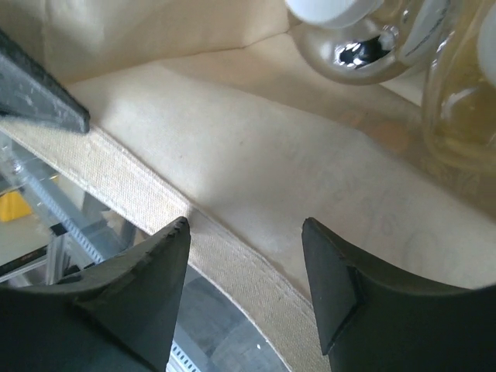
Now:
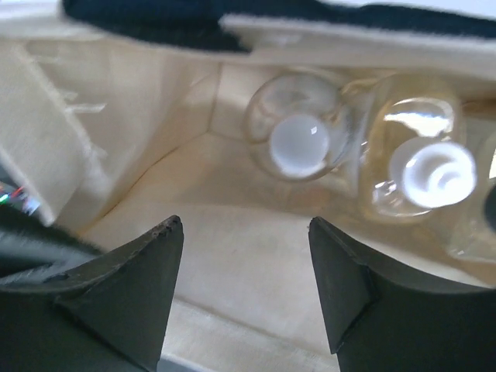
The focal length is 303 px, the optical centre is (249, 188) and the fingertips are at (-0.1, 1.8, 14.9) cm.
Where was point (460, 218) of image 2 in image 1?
out of view
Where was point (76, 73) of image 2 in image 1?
out of view
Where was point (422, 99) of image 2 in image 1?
out of view
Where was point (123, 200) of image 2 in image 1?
[137, 65]
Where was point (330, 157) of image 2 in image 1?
[401, 44]
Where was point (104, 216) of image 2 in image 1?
[104, 73]
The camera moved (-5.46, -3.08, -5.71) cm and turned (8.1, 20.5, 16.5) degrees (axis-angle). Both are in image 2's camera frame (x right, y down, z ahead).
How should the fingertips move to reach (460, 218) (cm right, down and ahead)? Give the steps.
Match in image 1: out of view, so can't triangulate
Depth ≈ 15.8 cm
Right of the camera ≈ 11.2 cm
Down from the camera ≈ 1.6 cm
Offset = (right, down, depth) − fingertips = (11.2, 1.6, 15.8) − (-0.1, 1.8, 14.9) = (11.3, -0.2, 0.9) cm
Between the fingers? no
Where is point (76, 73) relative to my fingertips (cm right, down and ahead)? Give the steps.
Match in image 1: out of view, so can't triangulate
Depth ≈ 13.4 cm
Right of the camera ≈ -7.8 cm
Down from the camera ≈ -5.2 cm
Offset = (right, down, depth) − fingertips = (-7.8, -5.2, 13.4) − (-0.1, 1.8, 14.9) = (-7.7, -7.0, -1.5) cm
Between the fingers? no
